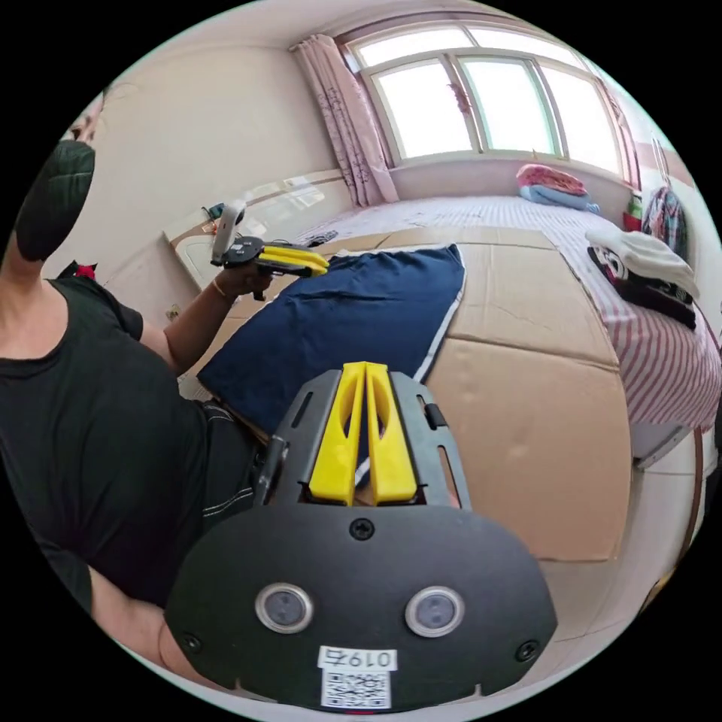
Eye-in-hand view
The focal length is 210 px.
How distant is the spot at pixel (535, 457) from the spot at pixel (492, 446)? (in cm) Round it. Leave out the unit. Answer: 7
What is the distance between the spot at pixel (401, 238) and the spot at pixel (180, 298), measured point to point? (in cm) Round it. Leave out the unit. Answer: 193
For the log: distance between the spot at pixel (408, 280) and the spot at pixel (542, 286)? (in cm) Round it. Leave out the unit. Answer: 41
